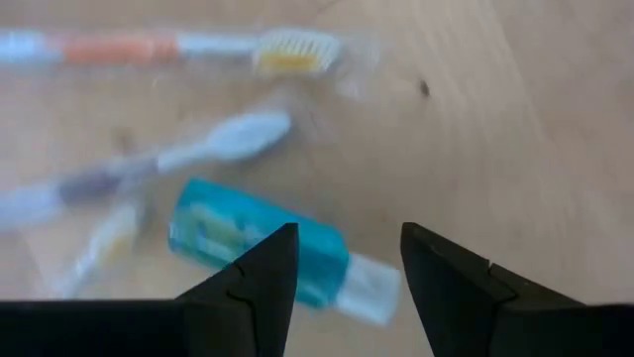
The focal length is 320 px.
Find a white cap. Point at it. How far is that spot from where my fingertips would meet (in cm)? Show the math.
Where the fingertips would meet: at (350, 235), depth ~ 10.9 cm
White cap: at (367, 300), depth ~ 14.0 cm
Forward = object depth - fingertip depth = 14.0 - 10.9 = 3.1 cm
Right of the fingertips ~ 1.0 cm
Down from the fingertips ~ 3.4 cm
Total distance = sqrt(forward**2 + right**2 + down**2) = sqrt(3.1**2 + 1.0**2 + 3.4**2) = 4.7 cm
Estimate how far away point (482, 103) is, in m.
0.125
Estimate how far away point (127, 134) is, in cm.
14.5
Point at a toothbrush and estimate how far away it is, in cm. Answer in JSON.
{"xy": [291, 51], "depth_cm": 13.2}
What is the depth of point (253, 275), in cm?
6.8
